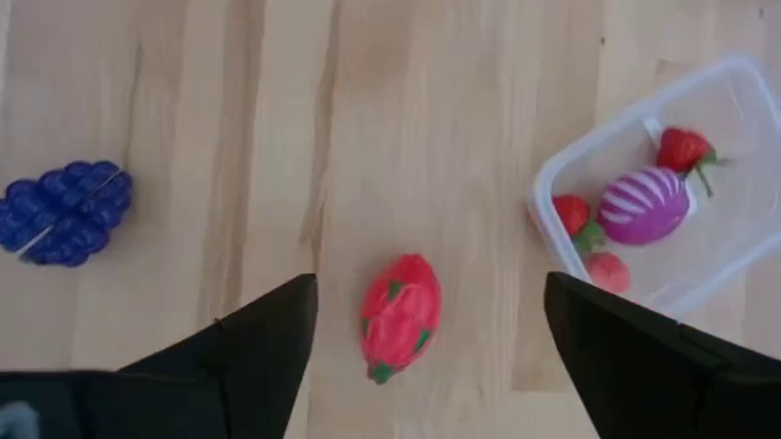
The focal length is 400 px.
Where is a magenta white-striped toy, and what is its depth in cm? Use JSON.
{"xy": [643, 203], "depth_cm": 24.2}
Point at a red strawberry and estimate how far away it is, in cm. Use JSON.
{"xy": [574, 209], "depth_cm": 25.0}
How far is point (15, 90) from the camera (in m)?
0.227
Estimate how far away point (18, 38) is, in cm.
22.7
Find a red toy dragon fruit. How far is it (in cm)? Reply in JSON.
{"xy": [403, 300], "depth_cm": 22.1}
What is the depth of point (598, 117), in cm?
28.5
